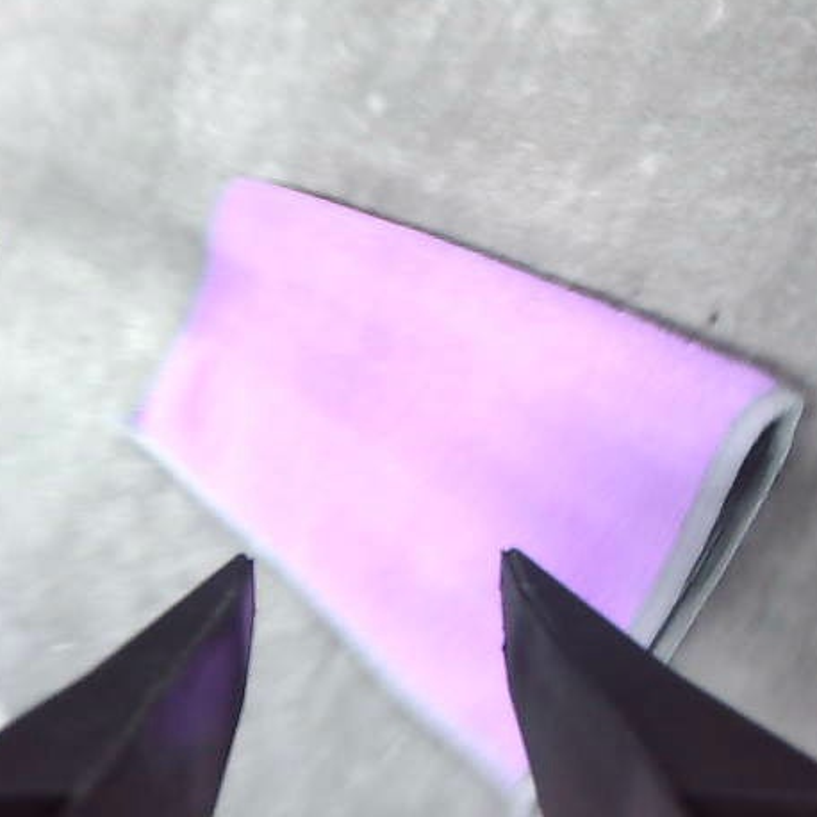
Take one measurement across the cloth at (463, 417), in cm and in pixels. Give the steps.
Real span: about 12.7 cm
Edge pixels: (360, 651), (527, 274)
Span in the image = sqrt((527 - 360)^2 + (651 - 274)^2) = 412 px
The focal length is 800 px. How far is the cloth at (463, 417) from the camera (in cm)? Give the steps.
Distance = focal length * real span / span in the image = 800 * 12.7 / 412 = 24.7 cm
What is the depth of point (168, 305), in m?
0.371
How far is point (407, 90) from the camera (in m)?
0.321
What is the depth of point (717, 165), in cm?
23.3
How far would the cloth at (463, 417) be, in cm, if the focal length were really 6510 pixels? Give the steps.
Distance = focal length * real span / span in the image = 6510 * 12.7 / 412 = 200.7 cm
